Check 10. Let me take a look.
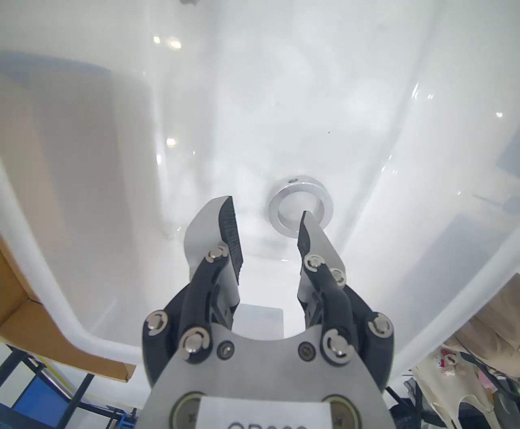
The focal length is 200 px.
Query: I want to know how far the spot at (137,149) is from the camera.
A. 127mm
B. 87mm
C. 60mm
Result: A. 127mm
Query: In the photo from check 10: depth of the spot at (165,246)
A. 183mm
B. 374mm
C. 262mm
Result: A. 183mm
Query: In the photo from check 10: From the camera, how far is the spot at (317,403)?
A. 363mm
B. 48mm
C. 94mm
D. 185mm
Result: B. 48mm
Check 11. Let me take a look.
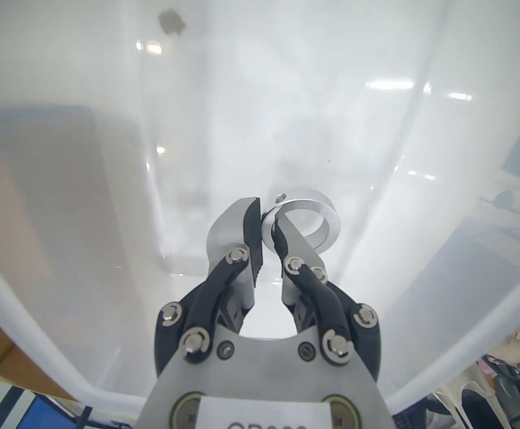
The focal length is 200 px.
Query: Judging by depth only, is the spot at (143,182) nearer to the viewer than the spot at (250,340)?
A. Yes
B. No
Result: B. No
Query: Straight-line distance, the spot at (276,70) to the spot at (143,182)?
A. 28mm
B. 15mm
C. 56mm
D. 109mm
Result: D. 109mm
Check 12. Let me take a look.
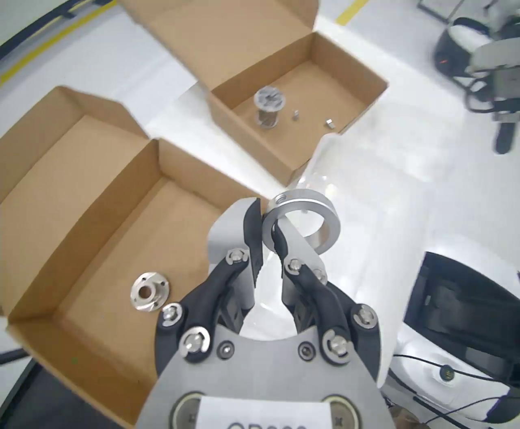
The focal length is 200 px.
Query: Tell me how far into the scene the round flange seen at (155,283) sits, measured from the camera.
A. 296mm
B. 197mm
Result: A. 296mm
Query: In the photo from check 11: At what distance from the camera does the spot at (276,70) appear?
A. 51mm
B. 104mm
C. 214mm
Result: B. 104mm
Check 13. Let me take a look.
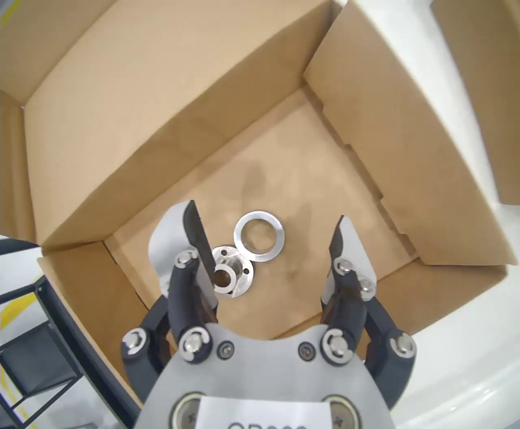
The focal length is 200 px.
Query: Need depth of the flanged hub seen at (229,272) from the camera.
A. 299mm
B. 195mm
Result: B. 195mm
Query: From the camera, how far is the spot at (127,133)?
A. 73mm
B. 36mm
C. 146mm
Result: C. 146mm
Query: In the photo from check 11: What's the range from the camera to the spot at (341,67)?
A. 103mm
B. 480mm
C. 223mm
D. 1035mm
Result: A. 103mm
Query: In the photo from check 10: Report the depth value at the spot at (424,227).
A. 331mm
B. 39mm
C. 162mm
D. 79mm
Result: C. 162mm
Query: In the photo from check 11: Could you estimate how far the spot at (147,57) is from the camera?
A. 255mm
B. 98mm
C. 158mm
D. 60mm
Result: B. 98mm
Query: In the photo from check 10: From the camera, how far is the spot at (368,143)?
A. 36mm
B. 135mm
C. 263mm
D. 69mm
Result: B. 135mm
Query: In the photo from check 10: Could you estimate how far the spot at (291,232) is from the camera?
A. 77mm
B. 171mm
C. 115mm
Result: B. 171mm
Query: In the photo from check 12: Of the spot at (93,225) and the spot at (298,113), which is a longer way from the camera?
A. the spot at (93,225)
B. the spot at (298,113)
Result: B. the spot at (298,113)
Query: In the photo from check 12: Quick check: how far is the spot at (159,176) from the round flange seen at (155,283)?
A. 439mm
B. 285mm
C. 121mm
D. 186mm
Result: D. 186mm
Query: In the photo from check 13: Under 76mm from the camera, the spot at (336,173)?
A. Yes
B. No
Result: B. No
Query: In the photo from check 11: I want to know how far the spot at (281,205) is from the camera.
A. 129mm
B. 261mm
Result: A. 129mm
